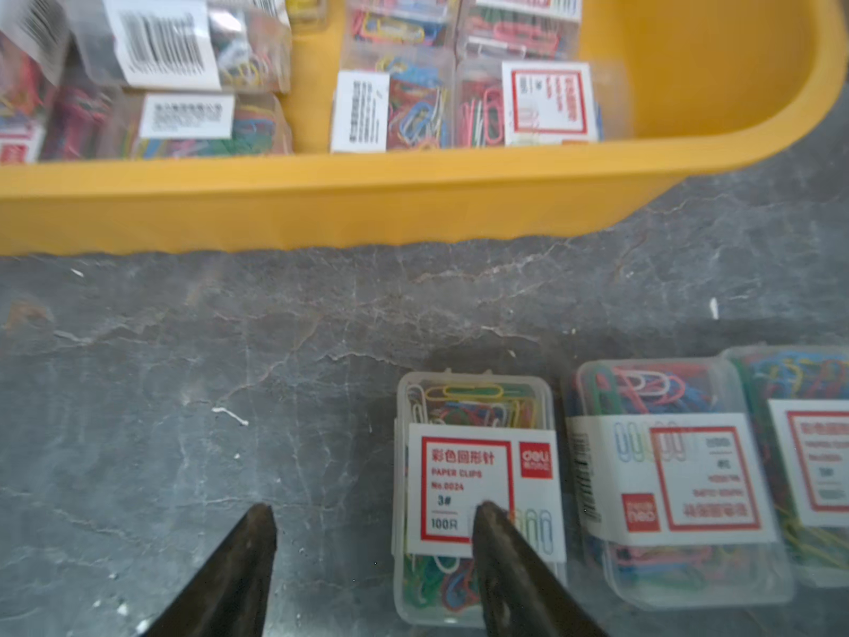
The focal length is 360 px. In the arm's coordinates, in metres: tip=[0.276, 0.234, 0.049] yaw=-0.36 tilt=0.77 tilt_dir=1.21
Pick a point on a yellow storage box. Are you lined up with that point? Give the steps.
Yellow storage box: at (736, 67)
Spot straight below the gripper: (376, 496)
Offset right in the image ≈ 0.115 m
Offset up in the image ≈ 0.128 m
Image right, in the arm's axes = (cos(yaw), sin(yaw)) = (cos(-0.36), sin(-0.36)) = (0.936, -0.352)
Image up, in the arm's axes = (-sin(yaw), cos(yaw)) = (0.352, 0.936)
Move = offset right × image right + offset up × image up = 0.115 × (0.936, -0.352) + 0.128 × (0.352, 0.936) = (0.153, 0.079) m
Target = tip + move = (0.276, 0.234) + (0.153, 0.079) = (0.429, 0.313) m
Length of the move = √(0.153² + 0.079²) = 0.172 m
Lined up (within 0.02 m)? 0.172 ≥ 0.02, so no
